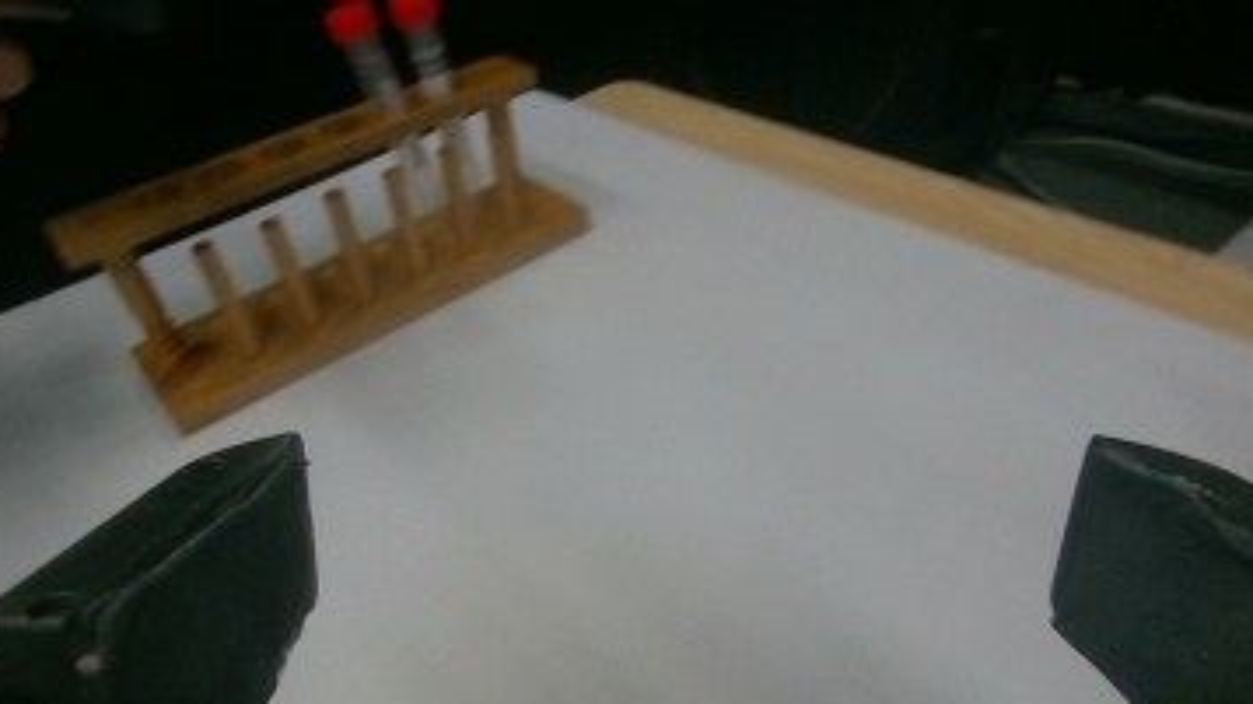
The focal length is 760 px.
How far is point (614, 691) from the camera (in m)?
0.238
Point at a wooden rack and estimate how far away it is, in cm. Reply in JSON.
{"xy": [215, 359], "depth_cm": 35.9}
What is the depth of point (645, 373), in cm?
34.7
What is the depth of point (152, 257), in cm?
46.8
